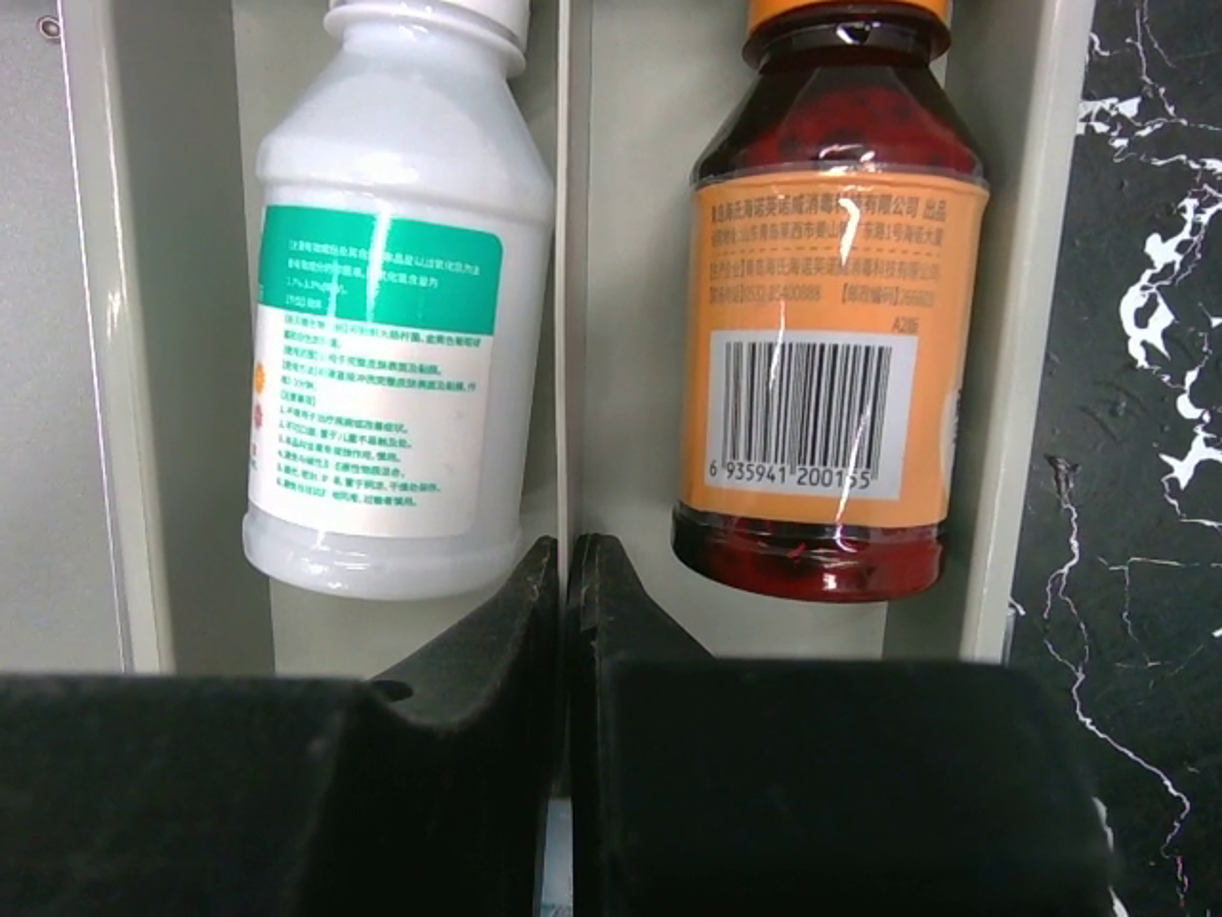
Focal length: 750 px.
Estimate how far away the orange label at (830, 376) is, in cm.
12.3
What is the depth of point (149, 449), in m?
0.149
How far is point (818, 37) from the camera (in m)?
0.125
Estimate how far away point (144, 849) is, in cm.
2.9
